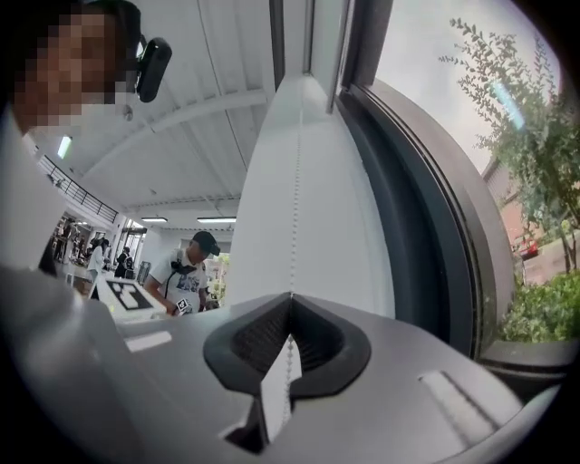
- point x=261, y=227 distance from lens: 19.1 centimeters
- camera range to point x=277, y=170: 23.2 centimeters
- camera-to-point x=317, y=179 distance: 21.7 centimeters
